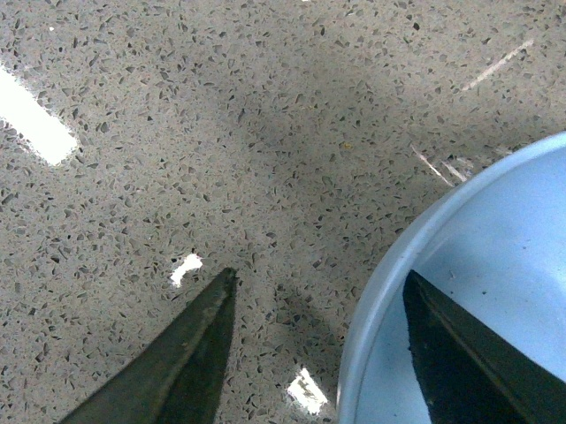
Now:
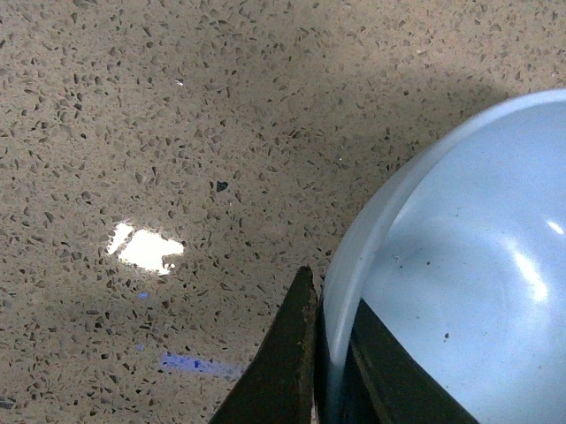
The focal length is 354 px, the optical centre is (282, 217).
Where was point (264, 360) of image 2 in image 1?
on the gripper
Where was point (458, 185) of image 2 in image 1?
out of view
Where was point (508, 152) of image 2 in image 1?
out of view
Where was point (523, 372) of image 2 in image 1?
out of view
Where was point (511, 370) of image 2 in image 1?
out of view
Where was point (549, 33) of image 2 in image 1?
out of view
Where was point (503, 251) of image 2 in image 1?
out of view
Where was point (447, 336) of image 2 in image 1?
out of view
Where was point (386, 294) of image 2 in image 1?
out of view
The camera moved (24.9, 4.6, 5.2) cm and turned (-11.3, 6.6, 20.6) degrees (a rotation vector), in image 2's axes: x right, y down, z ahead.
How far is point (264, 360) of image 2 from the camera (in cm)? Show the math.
In image 1: it moves with the camera, so can't triangulate
Depth by eye ≈ 6.5 cm
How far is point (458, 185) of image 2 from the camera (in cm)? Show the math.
In image 1: out of view, so can't triangulate
Depth by eye ≈ 11.7 cm
